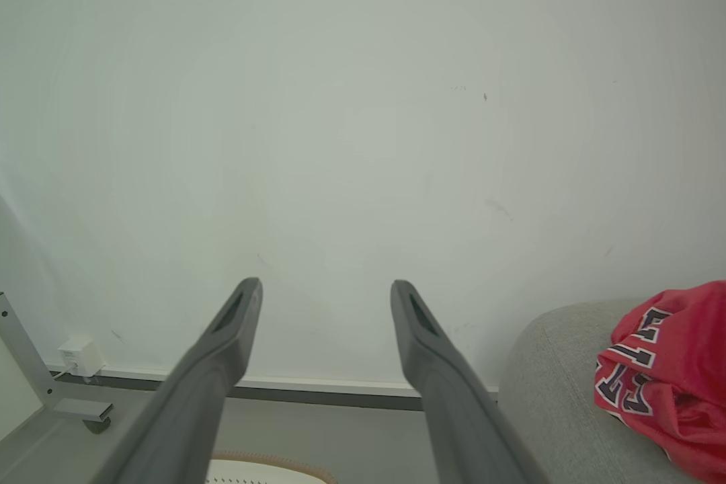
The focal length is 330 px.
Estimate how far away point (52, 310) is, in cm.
88.6
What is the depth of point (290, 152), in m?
0.547
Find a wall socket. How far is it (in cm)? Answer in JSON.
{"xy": [78, 351], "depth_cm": 85.8}
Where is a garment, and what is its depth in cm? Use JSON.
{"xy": [679, 365], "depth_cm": 21.4}
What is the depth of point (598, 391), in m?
0.256
